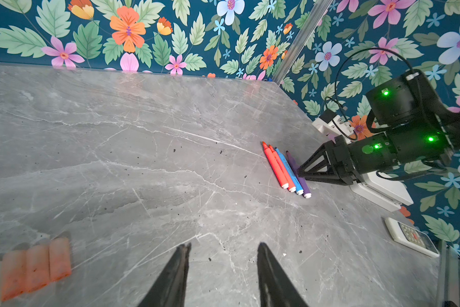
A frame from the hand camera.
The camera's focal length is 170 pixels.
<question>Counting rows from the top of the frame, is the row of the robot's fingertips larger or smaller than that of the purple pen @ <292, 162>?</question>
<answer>larger</answer>
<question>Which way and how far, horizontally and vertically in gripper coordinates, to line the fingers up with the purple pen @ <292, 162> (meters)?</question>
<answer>right by 0.175 metres, then down by 0.117 metres</answer>
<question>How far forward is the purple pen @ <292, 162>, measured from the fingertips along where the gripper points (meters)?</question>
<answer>0.309 metres</answer>
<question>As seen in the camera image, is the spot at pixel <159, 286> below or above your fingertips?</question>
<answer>below</answer>
